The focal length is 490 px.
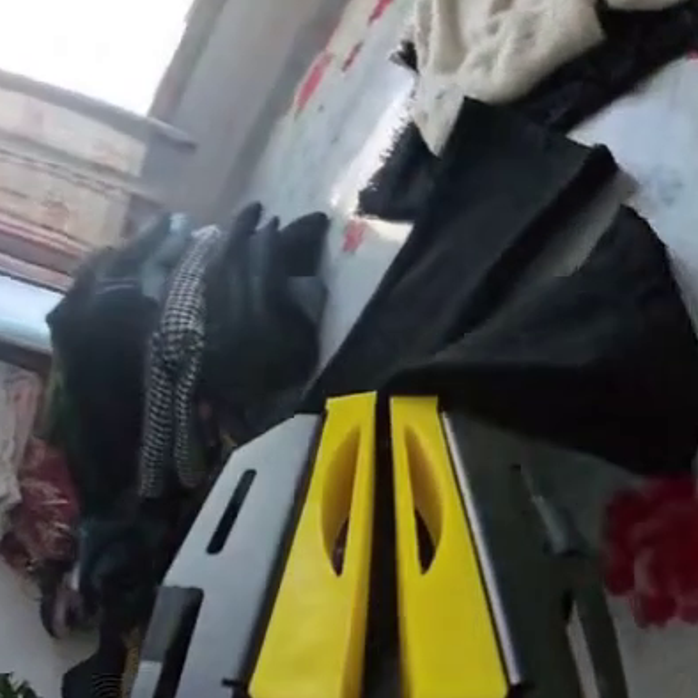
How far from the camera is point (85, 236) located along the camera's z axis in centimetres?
209.4

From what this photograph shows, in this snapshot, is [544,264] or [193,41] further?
[193,41]

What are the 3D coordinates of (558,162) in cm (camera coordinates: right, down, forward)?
(18.1, -16.5, 39.6)

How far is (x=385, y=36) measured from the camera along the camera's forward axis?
104.6cm

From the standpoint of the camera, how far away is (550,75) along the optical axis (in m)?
0.432

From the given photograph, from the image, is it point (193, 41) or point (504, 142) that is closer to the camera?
point (504, 142)

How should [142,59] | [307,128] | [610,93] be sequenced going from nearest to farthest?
[610,93] < [307,128] < [142,59]

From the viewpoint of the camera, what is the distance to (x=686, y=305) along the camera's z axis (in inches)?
10.74

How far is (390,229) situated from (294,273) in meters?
0.225

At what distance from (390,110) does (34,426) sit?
1882mm

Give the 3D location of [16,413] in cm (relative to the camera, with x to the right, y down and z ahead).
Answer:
(-146.3, 25.2, 187.7)

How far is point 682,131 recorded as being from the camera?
0.305 meters

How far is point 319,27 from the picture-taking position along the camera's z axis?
1.719 metres

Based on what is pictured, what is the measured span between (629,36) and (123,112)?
202.5cm

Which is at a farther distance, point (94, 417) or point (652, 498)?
point (94, 417)

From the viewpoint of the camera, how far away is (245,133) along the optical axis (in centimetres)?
196.5

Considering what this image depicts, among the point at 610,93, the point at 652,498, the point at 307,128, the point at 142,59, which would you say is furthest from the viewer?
the point at 142,59

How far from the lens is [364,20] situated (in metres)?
1.277

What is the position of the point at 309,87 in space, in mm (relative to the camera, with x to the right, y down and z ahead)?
(-131, -882, 1555)

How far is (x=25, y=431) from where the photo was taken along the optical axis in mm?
1834

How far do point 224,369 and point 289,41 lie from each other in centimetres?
162.0

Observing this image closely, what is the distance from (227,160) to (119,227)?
58.8cm

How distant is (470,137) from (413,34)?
33.7 centimetres
